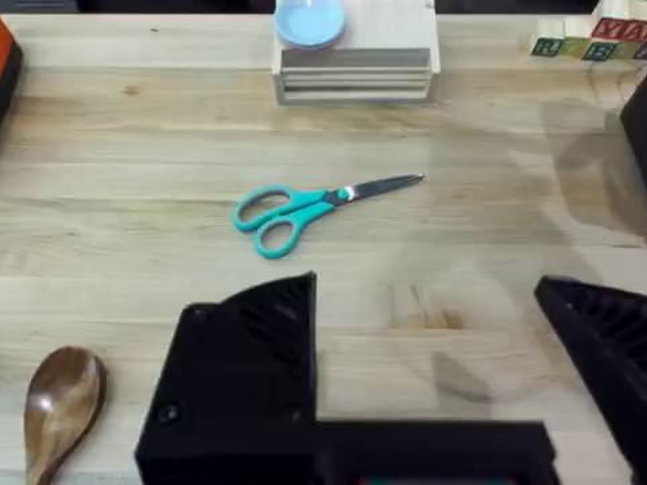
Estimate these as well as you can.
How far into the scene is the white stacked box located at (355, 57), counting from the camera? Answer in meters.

0.553 meters.

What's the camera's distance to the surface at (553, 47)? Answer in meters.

0.591 meters.

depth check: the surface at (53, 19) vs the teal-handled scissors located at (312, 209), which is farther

The surface at (53, 19).

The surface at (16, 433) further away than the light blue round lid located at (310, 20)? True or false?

False.

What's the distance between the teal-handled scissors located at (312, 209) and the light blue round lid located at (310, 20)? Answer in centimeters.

21.1 centimeters.

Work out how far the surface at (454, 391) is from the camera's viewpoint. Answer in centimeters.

46.1 centimeters.

